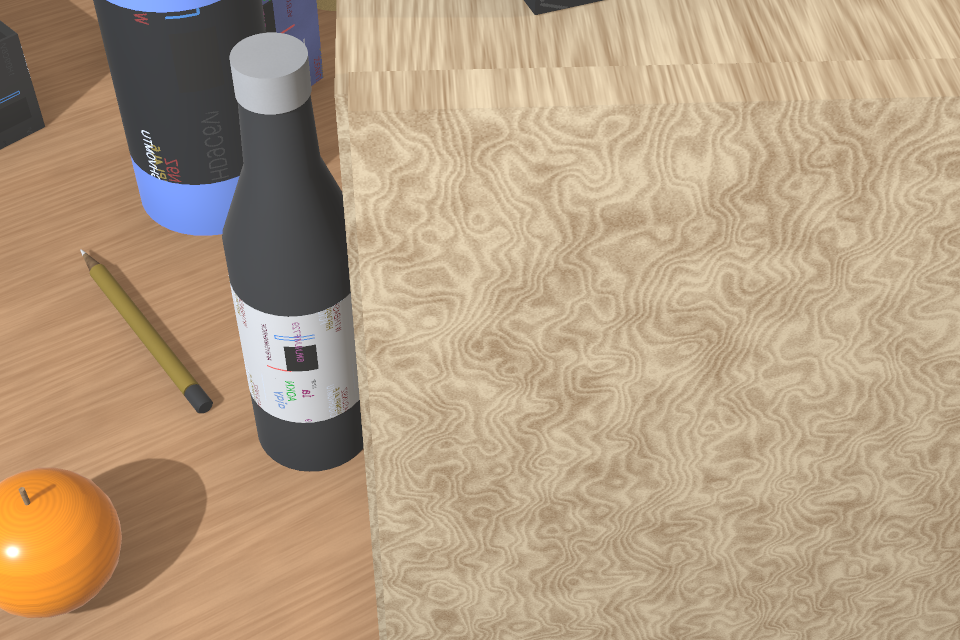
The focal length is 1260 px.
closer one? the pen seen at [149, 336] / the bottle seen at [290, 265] the bottle
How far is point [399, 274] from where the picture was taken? 35.5 centimetres
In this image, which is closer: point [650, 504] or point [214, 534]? point [650, 504]
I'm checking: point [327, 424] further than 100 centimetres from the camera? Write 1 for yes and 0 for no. 0
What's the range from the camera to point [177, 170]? 71.5 centimetres
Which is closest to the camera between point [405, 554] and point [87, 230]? point [405, 554]
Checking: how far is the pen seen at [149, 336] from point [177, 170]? 9.9 centimetres
